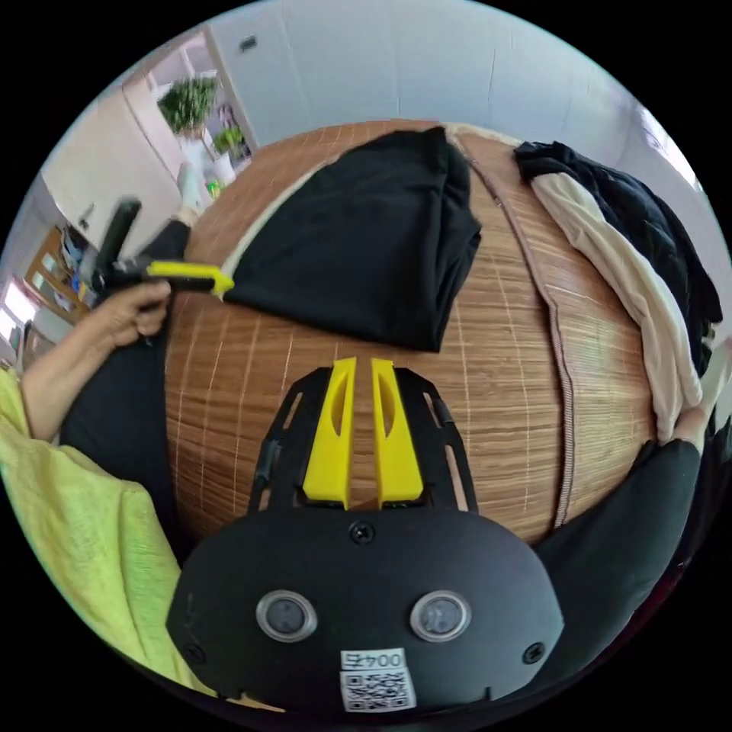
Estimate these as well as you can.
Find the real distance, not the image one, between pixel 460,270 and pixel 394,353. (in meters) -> 0.142
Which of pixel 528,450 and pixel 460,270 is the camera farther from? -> pixel 460,270
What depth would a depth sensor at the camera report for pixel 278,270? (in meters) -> 0.271
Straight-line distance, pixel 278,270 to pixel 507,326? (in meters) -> 0.313
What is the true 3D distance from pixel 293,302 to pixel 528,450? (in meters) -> 0.323
